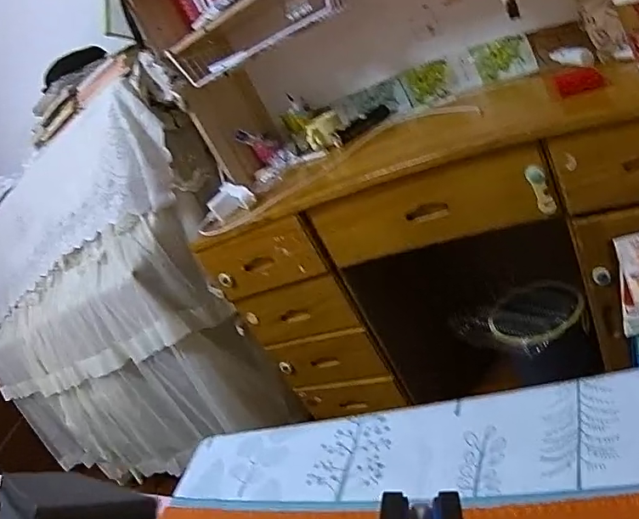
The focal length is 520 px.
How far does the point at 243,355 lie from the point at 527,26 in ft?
3.770

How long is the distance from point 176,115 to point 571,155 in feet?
3.307

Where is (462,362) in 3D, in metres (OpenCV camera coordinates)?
(0.397, 0.283, 1.383)

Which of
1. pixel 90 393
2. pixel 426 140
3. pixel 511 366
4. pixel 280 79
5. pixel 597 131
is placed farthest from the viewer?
pixel 90 393

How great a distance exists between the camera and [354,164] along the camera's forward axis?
3.662 feet

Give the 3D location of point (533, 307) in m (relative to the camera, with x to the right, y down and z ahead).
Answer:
(0.508, 0.106, 1.164)

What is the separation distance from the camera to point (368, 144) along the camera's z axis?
1236 millimetres

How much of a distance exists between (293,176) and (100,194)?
1.822 ft

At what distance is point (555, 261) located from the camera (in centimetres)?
119.9

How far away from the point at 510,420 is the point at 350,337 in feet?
2.713

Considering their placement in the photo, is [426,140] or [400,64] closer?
[426,140]

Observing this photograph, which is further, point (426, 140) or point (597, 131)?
point (426, 140)

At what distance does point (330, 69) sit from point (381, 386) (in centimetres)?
89.7

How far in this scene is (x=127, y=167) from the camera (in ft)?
4.327

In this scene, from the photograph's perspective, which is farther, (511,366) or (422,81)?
(422,81)

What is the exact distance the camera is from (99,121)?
134.4cm

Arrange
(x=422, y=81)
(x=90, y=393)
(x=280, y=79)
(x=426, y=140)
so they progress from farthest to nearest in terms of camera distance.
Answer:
(x=90, y=393) > (x=280, y=79) > (x=422, y=81) > (x=426, y=140)

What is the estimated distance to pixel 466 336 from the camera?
3.948 feet

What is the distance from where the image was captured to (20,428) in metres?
2.857

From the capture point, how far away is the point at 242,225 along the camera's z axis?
1158mm

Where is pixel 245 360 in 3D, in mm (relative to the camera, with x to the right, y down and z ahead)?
(-209, 272, 1413)

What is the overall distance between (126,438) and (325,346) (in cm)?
92.3

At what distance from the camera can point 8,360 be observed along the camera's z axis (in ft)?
6.349
